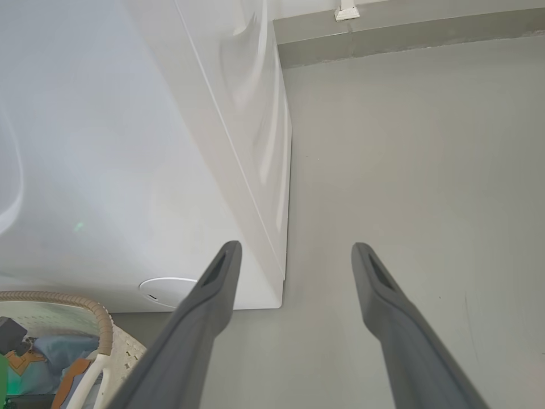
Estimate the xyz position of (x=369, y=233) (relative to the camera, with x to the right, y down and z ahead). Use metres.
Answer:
(0.138, 0.041, 0.385)

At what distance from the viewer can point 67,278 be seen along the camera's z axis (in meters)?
0.305

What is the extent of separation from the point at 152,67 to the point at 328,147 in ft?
1.383

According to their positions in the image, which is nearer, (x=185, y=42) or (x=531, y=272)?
(x=185, y=42)

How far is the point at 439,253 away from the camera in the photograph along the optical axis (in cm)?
34.2

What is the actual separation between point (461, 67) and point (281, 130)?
449 mm

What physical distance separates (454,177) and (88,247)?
46.7cm

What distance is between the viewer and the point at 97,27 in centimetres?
10.2

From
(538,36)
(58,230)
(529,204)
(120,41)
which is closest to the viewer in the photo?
(120,41)

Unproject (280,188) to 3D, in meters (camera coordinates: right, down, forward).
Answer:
(0.012, -0.021, 0.377)

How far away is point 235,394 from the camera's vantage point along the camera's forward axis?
0.310 m

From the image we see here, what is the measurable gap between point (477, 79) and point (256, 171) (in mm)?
545

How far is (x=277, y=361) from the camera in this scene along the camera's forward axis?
0.319 meters

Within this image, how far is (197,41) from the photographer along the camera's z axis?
5.95 inches

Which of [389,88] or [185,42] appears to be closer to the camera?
[185,42]

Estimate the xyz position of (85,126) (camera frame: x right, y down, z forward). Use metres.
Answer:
(-0.092, -0.038, 0.140)

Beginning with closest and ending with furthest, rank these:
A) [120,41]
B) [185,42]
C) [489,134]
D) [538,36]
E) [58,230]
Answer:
[120,41] < [185,42] < [58,230] < [489,134] < [538,36]

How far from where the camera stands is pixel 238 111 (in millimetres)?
216

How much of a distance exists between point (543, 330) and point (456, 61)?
21.84 inches

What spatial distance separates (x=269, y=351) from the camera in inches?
12.89

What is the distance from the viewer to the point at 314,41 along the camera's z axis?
2.036ft

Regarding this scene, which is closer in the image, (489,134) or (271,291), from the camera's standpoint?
(271,291)

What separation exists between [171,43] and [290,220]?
32.6 cm
